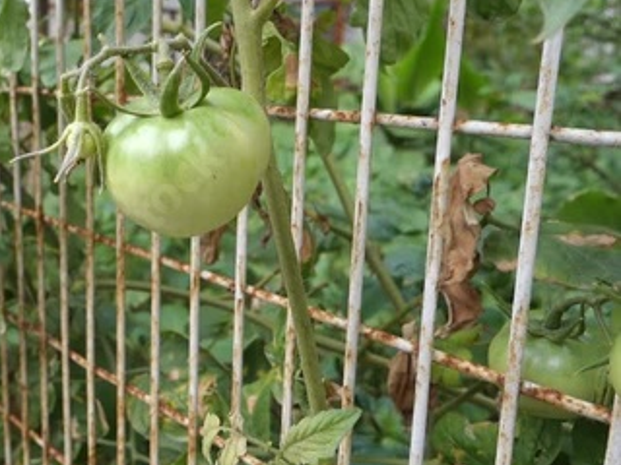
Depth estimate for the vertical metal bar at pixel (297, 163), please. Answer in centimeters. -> 58.7
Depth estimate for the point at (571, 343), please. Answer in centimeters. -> 53.2
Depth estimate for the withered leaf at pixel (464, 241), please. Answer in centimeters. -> 53.8
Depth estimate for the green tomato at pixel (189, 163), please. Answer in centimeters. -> 47.1
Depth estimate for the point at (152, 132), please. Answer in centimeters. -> 47.8
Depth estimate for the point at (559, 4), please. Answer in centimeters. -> 38.5
